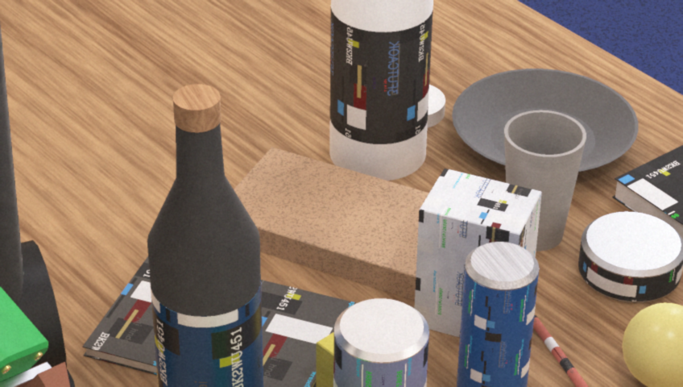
**Tell me the distance between the camera and the plate at (551, 93). No need to be exact.**
approximately 5 feet

**Estimate the distance from the camera to the bottle at (204, 262). No need to be exact.**
approximately 4 feet

**Estimate the distance from the camera to the cup at (545, 168). No need to be exact.**
approximately 5 feet

**What's the distance from my viewpoint to the point at (321, 54)? No need to be exact.**
approximately 6 feet

**Say which is more distant from the camera: the point at (583, 85) or the can at (631, 257).**
the point at (583, 85)

**The point at (457, 108) nearer to the lens than the point at (391, 330)?**
no

**Of the point at (378, 185) and the point at (203, 340), which one is farther from the camera?**
the point at (378, 185)

